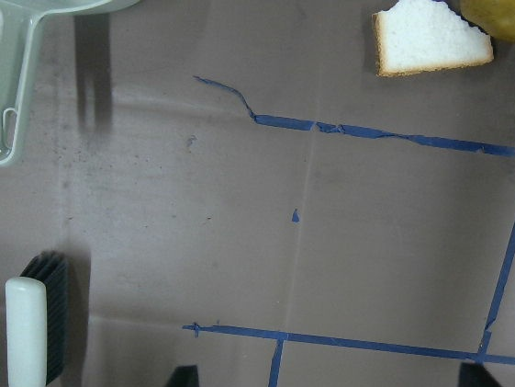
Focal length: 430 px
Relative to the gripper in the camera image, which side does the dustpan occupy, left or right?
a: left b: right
a
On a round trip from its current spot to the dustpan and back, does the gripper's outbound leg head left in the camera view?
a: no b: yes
b
